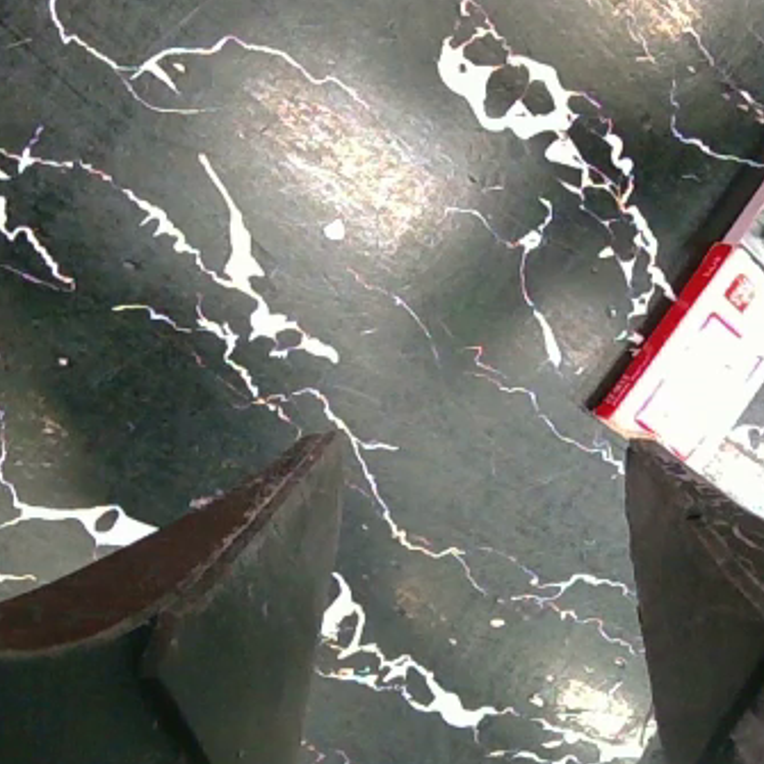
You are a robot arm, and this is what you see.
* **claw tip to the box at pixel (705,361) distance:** 15 cm
